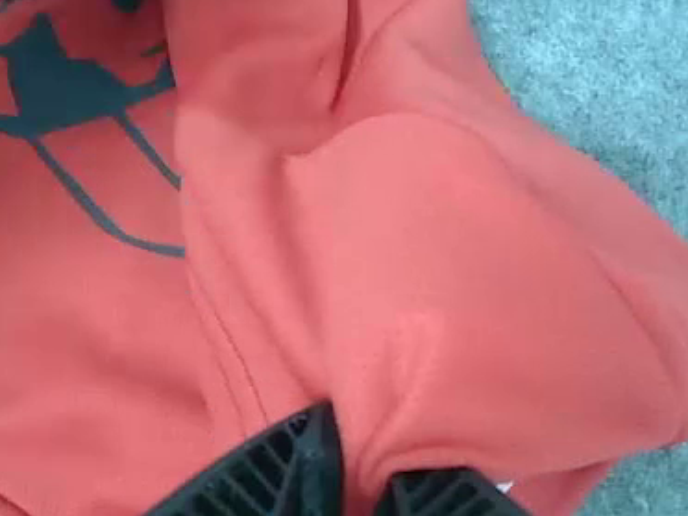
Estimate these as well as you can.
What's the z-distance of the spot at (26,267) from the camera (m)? 0.199 m
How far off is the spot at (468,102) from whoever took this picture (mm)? 199 mm
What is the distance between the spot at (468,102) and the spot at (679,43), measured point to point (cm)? 8.5 cm
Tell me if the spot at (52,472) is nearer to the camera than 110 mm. No
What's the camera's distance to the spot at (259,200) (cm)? 17.4 cm
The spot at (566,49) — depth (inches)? 9.3 in
